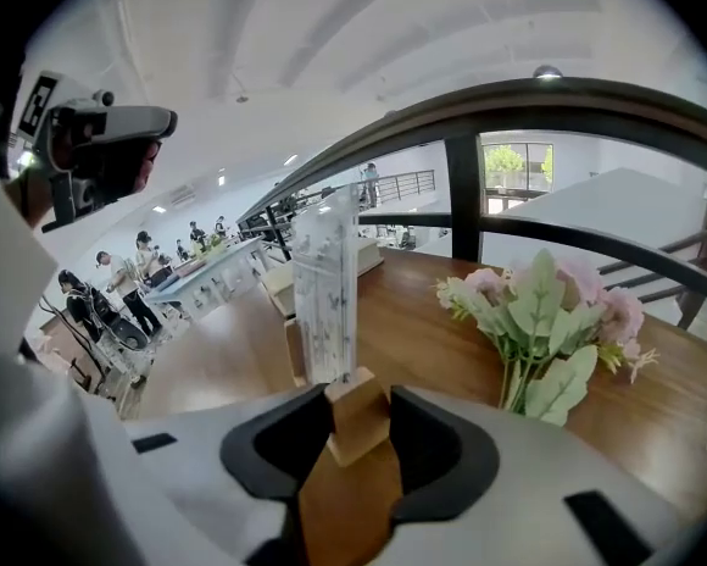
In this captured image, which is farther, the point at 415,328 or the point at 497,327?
the point at 415,328

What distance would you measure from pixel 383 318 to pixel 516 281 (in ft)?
0.481

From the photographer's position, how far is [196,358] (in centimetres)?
26.5

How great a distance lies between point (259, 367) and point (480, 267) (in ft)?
1.145

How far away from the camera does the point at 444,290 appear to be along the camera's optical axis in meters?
0.191

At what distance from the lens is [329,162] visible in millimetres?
507

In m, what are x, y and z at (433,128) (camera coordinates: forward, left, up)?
(0.256, -0.135, 0.274)

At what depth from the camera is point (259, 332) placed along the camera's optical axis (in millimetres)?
278

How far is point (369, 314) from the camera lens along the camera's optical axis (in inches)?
9.29

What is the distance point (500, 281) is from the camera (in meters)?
0.147

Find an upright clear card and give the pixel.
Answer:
(326, 295)

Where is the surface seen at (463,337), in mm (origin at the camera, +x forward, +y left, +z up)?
(158, -108, -52)

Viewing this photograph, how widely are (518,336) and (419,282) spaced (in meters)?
0.168

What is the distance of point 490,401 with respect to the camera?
0.328 feet

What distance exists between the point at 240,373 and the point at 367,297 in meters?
0.206

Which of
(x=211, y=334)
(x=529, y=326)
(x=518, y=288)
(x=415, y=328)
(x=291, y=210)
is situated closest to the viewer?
(x=529, y=326)

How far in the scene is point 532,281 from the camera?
107 millimetres

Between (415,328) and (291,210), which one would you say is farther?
(291,210)
